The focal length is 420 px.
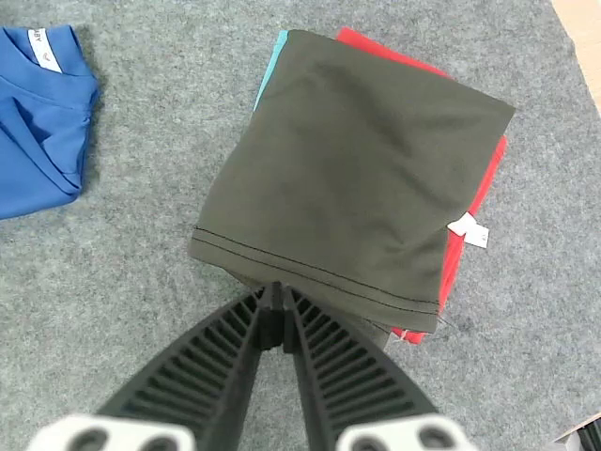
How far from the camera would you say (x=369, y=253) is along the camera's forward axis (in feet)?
0.83

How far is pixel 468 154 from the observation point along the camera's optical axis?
0.26 meters

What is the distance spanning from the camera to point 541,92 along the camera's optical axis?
0.38 meters

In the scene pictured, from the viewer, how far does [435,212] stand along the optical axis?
26.2 centimetres

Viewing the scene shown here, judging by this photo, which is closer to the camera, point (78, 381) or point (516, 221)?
point (78, 381)

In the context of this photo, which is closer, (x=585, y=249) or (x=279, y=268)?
(x=279, y=268)

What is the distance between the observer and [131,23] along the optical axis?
31.8cm

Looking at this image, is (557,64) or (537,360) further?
(557,64)

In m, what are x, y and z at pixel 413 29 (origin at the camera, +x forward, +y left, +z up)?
(0.361, -0.088, 0.167)

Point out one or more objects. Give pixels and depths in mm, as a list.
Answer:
- dark shirt (356, 178): 267 mm
- red shirt (454, 256): 276 mm

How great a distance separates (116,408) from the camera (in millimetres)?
79

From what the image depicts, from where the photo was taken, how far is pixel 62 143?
0.923 ft

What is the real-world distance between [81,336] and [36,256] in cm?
6.1

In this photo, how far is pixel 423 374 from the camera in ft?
1.03

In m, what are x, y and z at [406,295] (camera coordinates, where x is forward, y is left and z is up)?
(0.254, -0.057, -0.042)

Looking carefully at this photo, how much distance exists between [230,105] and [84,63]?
4.08 inches

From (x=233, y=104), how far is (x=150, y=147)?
0.225 feet

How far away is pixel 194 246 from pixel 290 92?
0.12 m
